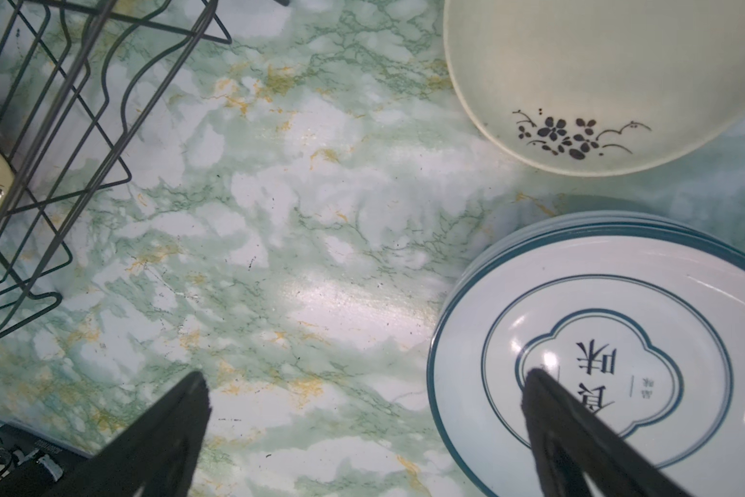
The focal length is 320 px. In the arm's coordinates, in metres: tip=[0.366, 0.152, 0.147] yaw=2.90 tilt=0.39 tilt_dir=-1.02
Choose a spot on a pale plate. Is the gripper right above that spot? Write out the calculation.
Pale plate: pixel (601, 48)
Where the gripper would land: (415, 242)
Gap right in the image ≈ 0.092 m
Gap up in the image ≈ 0.110 m
Image right, in the arm's axes = (cos(yaw), sin(yaw)) = (cos(2.90), sin(2.90)) = (-0.971, 0.239)
Image up, in the arm's axes = (-sin(yaw), cos(yaw)) = (-0.239, -0.971)
Move = gap right · image right + gap up · image up = 0.092 · (-0.971, 0.239) + 0.110 · (-0.239, -0.971) = (-0.116, -0.085) m
New position = tip + move = (0.366, 0.152) + (-0.116, -0.085) = (0.250, 0.067) m
Distance to move = √((-0.116)² + (-0.085)²) = 0.144 m
Lined up (within 0.02 m)? 0.144 ≥ 0.02, so no
